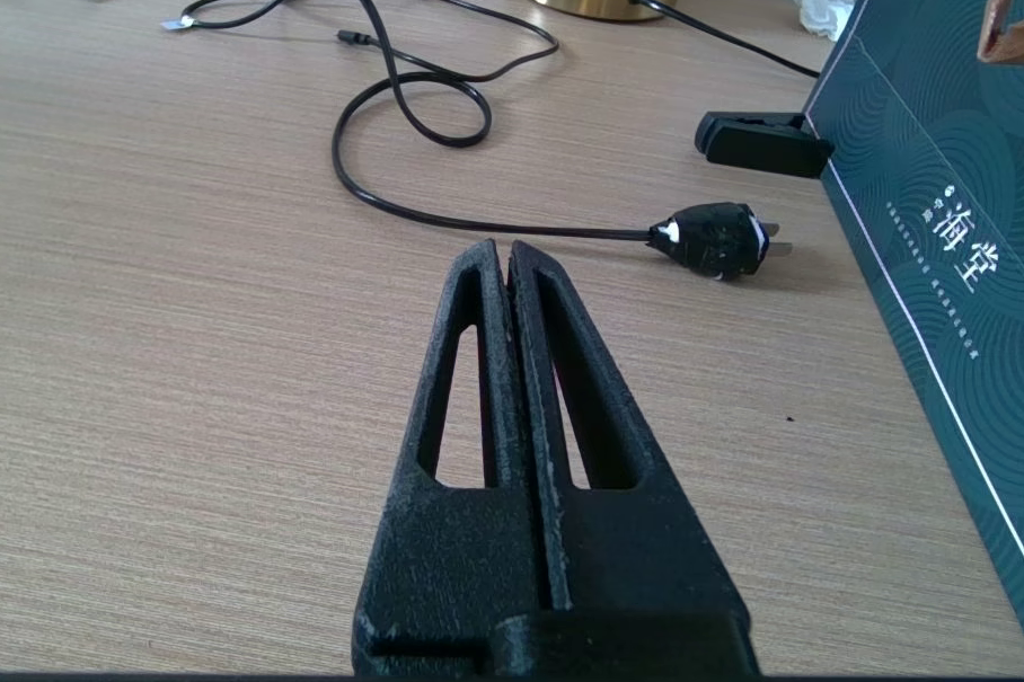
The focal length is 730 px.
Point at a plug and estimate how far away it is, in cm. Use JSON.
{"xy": [713, 235], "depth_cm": 30.7}
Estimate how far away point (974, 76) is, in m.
0.276
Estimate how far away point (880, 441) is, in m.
0.256
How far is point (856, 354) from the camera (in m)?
0.288
